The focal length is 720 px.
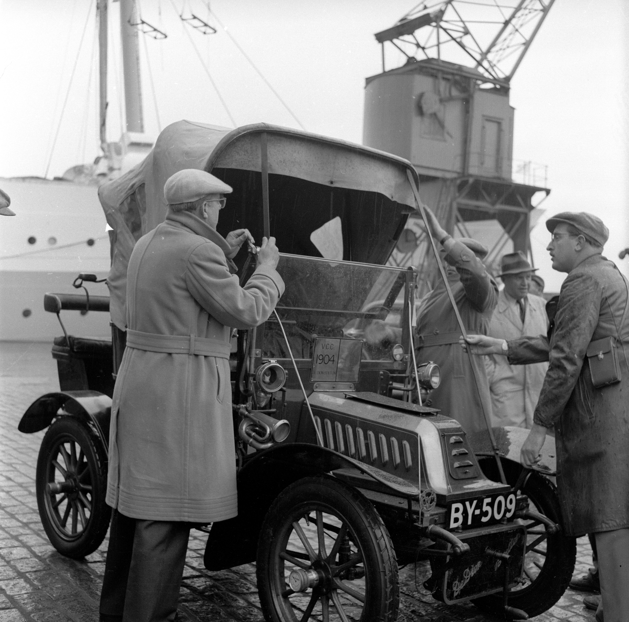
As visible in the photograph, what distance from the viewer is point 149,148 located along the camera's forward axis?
1305 cm

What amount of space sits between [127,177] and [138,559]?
96.7 inches

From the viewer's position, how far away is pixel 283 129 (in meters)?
3.90

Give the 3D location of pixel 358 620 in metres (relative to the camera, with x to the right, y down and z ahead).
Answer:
(0.19, 1.32, 3.06)

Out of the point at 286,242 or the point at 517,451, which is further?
the point at 286,242

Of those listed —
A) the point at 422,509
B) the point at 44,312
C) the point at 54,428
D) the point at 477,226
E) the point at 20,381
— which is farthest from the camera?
the point at 477,226

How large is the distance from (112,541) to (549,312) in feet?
8.17

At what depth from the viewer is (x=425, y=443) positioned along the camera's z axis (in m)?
3.33

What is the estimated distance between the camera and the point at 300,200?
496 cm

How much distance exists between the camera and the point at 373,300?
441 cm

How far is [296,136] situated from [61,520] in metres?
2.95

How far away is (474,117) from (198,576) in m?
25.9

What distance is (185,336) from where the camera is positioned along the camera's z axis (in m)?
3.09

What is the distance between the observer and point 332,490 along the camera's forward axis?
9.86 feet

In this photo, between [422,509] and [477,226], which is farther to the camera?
[477,226]

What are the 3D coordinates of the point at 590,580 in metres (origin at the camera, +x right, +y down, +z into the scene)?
(1.70, 1.66, 4.41)

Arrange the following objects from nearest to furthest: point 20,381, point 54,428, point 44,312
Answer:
point 54,428, point 20,381, point 44,312

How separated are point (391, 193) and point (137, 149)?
10.4 meters

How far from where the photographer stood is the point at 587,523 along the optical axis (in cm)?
330

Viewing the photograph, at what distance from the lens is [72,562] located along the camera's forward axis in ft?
14.8

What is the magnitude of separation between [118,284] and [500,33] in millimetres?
27399

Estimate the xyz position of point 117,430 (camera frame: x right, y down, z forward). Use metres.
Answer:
(-0.87, 0.53, 3.18)

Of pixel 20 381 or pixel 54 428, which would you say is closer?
pixel 54 428
